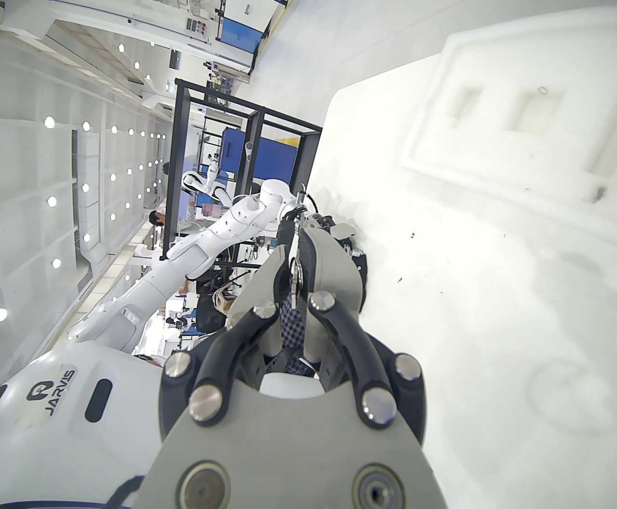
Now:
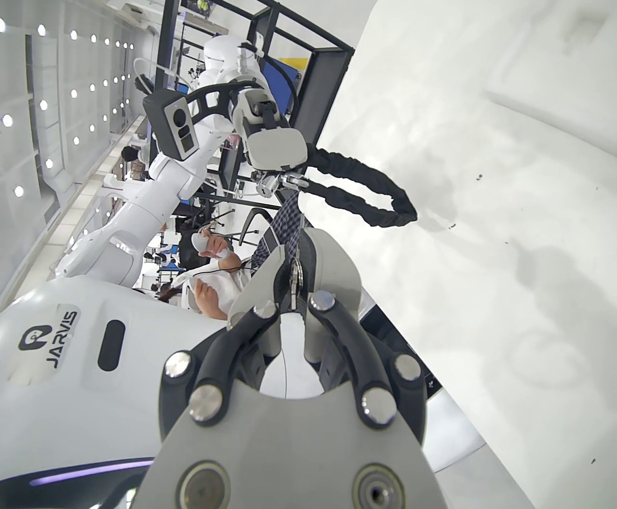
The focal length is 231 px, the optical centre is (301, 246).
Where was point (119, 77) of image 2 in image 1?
[153, 162]
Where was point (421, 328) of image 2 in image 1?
hidden
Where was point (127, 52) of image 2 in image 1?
[160, 141]
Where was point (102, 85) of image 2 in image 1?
[138, 169]
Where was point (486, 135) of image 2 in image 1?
[412, 198]
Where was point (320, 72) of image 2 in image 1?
[307, 150]
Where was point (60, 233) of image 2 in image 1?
[91, 301]
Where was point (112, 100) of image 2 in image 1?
[146, 181]
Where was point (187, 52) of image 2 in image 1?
[208, 140]
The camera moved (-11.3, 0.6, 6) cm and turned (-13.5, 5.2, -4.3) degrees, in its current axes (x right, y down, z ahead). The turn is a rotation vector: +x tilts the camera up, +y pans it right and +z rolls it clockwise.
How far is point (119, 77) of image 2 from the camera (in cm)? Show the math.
In image 1: (153, 162)
Lens distortion: too large to triangulate
Depth by eye ≈ 504.3 cm
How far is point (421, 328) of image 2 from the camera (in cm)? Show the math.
In image 1: hidden, so can't triangulate
Depth by eye ≈ 40.3 cm
